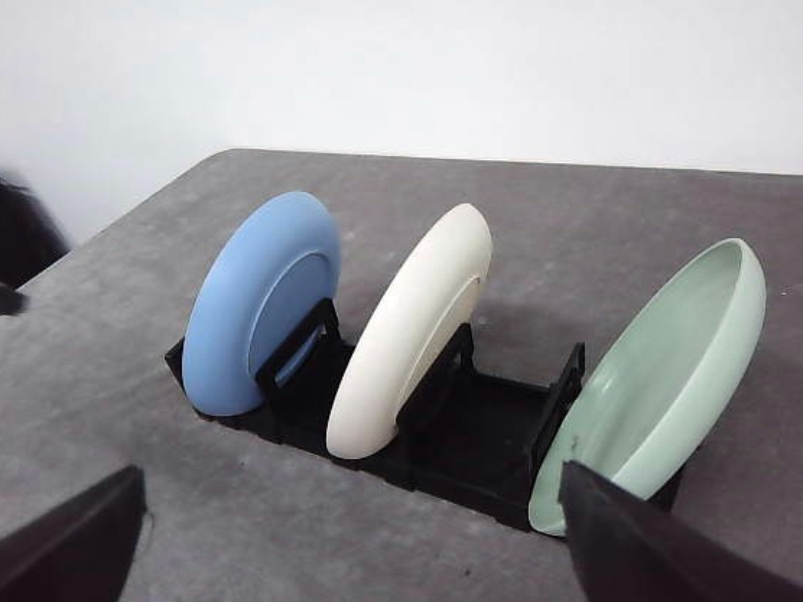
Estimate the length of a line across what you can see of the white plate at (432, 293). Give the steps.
Physical size ≈ 18.0 cm
Edges: (332, 454), (482, 217)
Apparent size = sqrt((482 - 332)^2 + (454 - 217)^2) = 280 px
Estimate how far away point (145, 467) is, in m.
0.580
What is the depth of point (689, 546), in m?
0.092
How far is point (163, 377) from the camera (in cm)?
67.7
